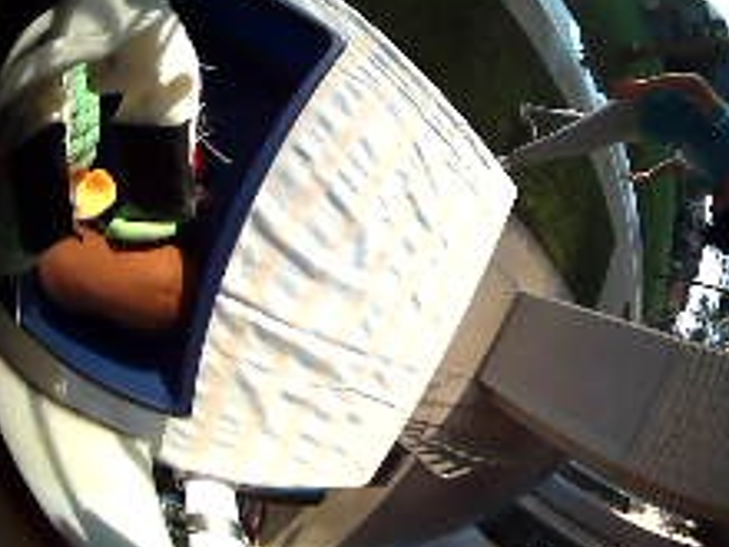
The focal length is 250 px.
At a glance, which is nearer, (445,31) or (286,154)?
(286,154)

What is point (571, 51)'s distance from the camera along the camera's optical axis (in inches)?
53.83

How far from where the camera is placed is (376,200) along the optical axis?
32.8 centimetres

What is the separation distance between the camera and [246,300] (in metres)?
0.294

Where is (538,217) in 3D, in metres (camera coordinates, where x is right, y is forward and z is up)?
(1.303, 1.549, 0.405)

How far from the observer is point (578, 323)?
1.253 metres

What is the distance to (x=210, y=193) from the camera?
0.244 m

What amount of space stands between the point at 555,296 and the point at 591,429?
4.588ft

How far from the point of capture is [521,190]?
4.641 ft

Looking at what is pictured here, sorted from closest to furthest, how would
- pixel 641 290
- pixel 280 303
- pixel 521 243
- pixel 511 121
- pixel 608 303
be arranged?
pixel 280 303
pixel 511 121
pixel 521 243
pixel 608 303
pixel 641 290

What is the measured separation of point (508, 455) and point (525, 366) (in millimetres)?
2080

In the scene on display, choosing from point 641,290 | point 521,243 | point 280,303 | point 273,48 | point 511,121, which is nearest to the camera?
point 273,48

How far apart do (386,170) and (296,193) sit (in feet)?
0.407

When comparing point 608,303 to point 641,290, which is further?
point 641,290

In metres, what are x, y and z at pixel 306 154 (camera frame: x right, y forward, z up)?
(-0.074, 0.280, 0.140)

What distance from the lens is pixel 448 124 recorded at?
0.340 metres

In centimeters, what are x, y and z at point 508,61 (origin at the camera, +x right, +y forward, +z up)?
(94.4, 114.9, 148.0)

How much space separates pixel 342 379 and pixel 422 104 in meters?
0.433

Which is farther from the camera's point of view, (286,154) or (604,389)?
(604,389)

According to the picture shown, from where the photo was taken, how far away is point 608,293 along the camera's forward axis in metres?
2.694

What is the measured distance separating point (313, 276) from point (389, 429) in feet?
1.082

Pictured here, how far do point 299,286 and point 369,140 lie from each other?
209mm

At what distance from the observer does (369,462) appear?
437 mm
